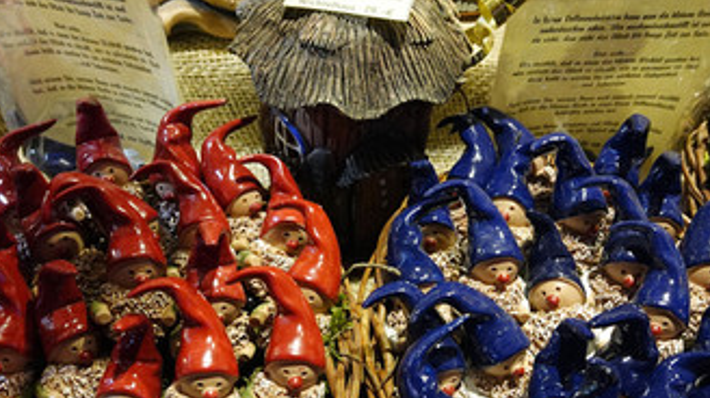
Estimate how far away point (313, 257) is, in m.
0.319
